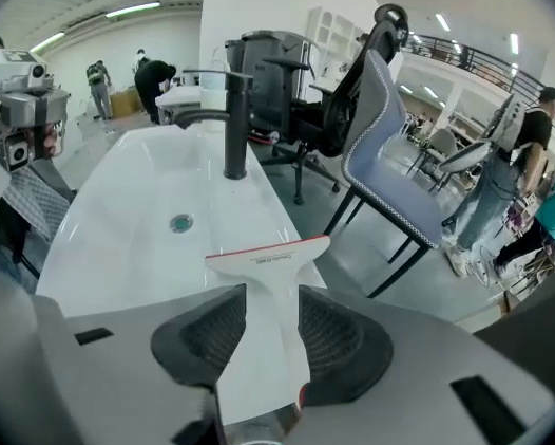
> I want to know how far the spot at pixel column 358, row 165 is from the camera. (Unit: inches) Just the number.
19.2
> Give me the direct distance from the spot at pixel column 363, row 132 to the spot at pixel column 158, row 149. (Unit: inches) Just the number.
23.7
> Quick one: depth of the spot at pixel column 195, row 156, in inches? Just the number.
17.4
